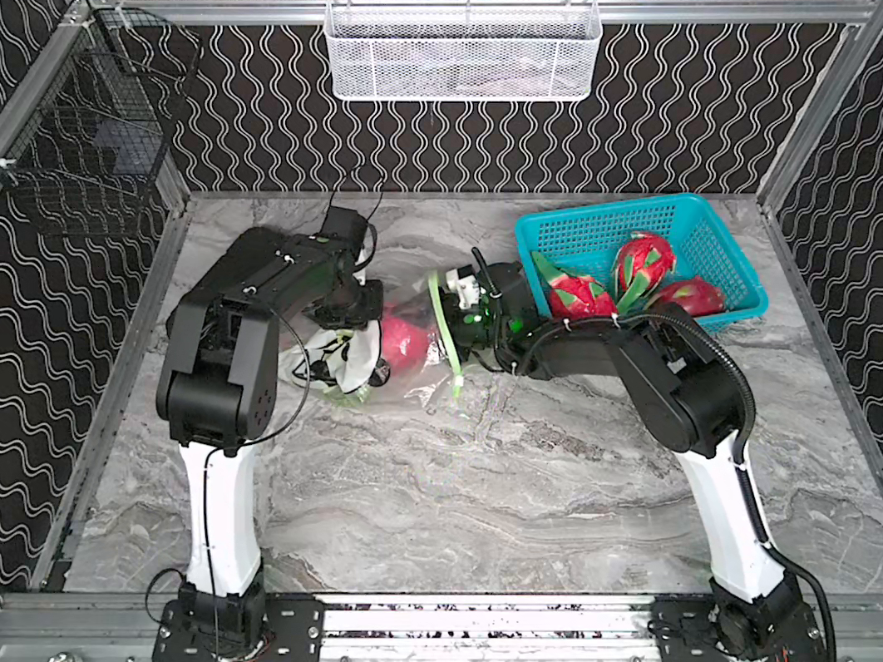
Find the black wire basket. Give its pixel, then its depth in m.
(100, 131), 0.927 m
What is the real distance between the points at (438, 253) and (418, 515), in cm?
46.7
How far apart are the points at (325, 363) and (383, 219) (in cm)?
34.9
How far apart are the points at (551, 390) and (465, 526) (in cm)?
24.6
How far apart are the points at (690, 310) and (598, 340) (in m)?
0.38
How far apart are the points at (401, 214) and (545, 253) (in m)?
0.29
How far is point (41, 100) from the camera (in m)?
0.80
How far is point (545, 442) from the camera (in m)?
0.92
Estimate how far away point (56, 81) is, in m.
0.82
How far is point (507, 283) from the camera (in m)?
0.83
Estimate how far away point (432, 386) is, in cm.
87.9
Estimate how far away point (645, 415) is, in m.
0.61
